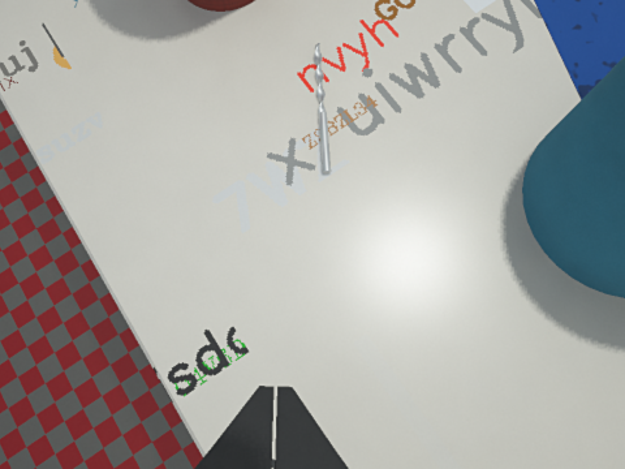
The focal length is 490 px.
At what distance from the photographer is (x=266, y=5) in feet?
0.791

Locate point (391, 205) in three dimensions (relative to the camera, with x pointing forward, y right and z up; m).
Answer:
(0.215, 0.034, 0.013)

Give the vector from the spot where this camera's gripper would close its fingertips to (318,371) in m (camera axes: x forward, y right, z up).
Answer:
(0.087, 0.011, -0.017)

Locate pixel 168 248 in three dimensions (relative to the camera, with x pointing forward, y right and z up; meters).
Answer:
(0.213, -0.064, -0.006)

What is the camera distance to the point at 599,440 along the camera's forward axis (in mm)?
191

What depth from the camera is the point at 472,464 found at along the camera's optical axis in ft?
0.622

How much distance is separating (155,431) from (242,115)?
1031 millimetres

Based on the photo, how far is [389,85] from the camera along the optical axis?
22.9cm

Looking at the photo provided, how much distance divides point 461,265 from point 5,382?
4.052 feet

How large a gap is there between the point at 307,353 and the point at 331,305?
2.2 cm

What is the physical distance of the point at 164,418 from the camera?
3.544ft

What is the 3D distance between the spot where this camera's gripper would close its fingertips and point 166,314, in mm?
109

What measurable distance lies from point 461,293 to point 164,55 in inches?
6.97

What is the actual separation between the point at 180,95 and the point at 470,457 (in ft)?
0.654

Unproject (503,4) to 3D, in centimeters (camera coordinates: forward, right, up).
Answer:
(23.7, 9.0, 10.9)

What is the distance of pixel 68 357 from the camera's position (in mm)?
1118

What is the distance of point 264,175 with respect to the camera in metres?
0.220

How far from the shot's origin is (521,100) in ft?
0.737

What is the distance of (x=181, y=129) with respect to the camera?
22.7cm

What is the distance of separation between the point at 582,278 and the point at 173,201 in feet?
0.568
